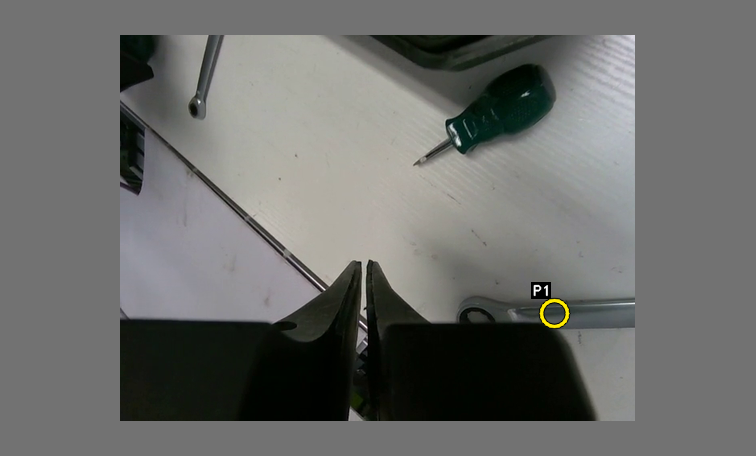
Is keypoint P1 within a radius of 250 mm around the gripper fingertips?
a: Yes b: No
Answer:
a
